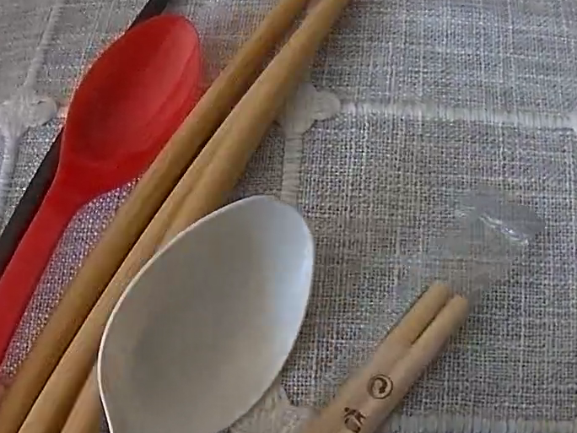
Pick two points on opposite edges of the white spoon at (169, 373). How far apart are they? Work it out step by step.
Real span ≈ 3.2 cm
Endpoints: (109, 318), (227, 426)
Span in the image = √((227 - 109)² + (426 - 318)²) = 160 px
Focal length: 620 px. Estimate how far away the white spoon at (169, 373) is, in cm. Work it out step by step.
Depth = focal length × real span / span in the image = 620 × 3.2 / 160 = 12.4 cm
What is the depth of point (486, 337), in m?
0.13
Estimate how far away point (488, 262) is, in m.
0.13
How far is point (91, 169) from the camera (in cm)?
12.8
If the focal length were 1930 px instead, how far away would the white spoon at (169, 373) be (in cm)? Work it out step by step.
Depth = focal length × real span / span in the image = 1930 × 3.2 / 160 = 38.6 cm
